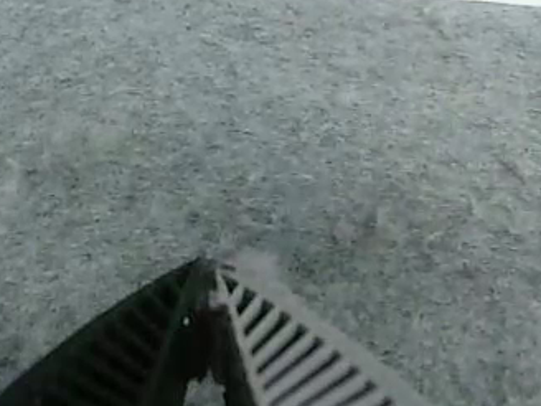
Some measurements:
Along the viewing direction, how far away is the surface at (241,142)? 32.2 centimetres
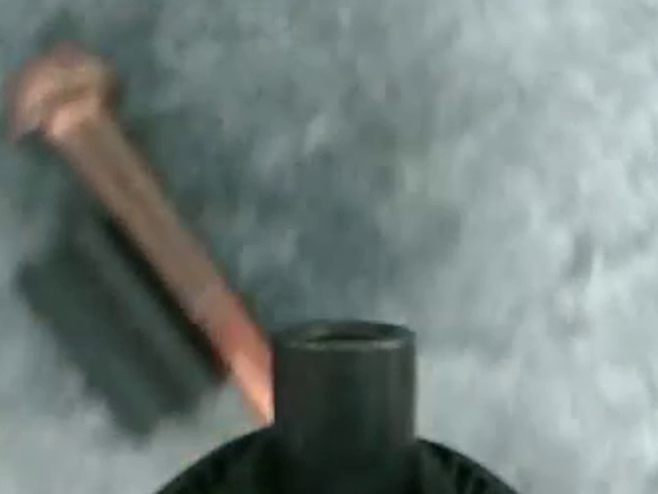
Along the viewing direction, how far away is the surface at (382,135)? 15.3 centimetres
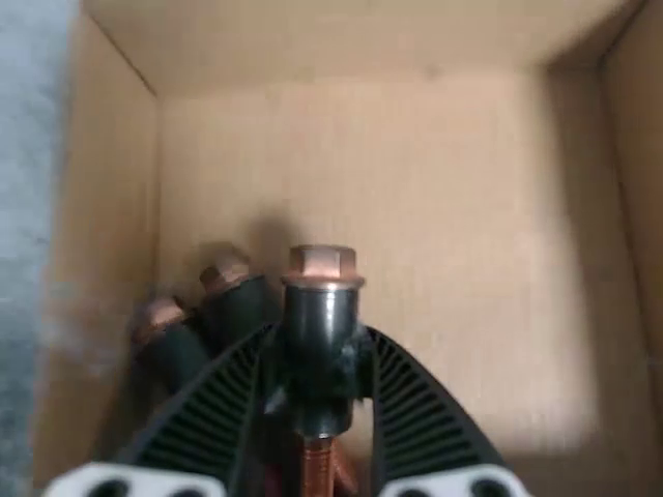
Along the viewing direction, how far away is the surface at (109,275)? 12.1 centimetres
